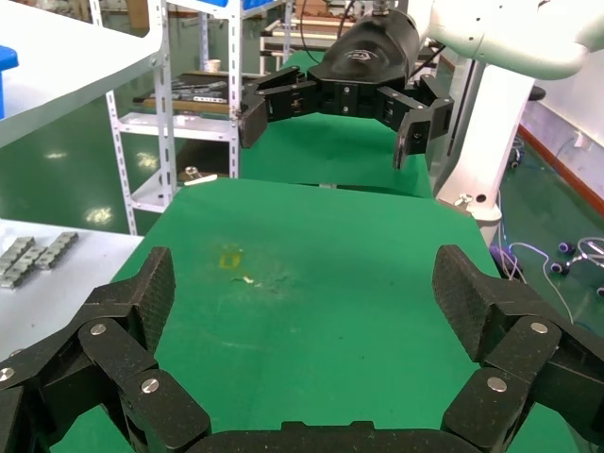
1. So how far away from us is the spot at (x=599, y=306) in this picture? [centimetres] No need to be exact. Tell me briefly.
Close to 170 centimeters.
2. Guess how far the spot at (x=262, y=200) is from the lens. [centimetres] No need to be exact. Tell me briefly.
About 77 centimeters from the camera.
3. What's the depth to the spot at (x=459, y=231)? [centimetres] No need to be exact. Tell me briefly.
73 centimeters, roughly.
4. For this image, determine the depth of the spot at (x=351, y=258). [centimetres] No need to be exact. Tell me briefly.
About 65 centimeters.
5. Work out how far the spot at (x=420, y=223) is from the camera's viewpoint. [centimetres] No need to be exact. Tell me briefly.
About 75 centimeters.
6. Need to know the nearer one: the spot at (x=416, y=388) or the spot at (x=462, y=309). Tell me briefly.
Looks like the spot at (x=462, y=309).
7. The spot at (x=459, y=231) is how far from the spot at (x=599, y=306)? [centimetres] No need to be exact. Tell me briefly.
Best guess: 137 centimeters.
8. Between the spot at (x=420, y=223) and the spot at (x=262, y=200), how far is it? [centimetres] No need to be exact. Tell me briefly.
Somewhere around 29 centimeters.
